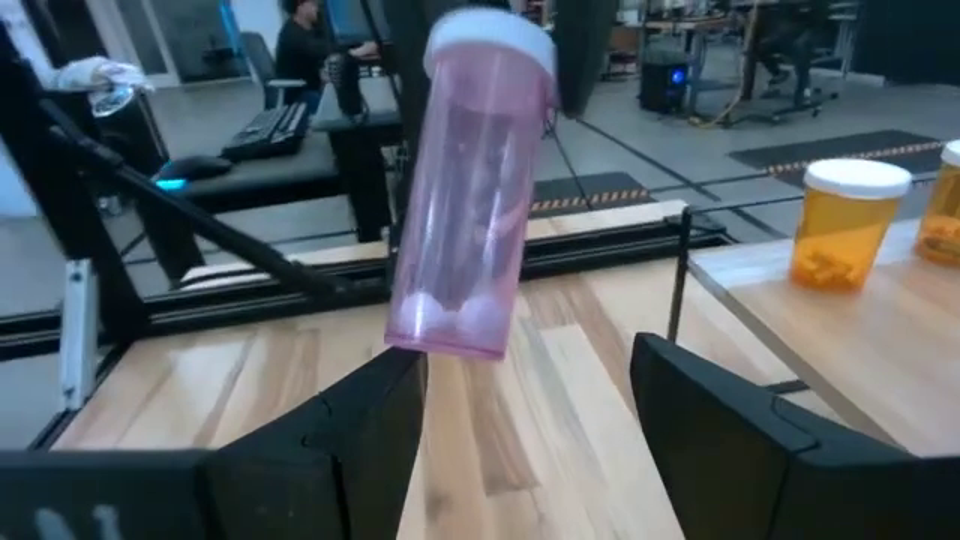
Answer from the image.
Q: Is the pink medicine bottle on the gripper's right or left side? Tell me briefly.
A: Pretty sure it's left.
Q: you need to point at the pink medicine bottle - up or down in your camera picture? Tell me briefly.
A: Go up to aim at the pink medicine bottle.
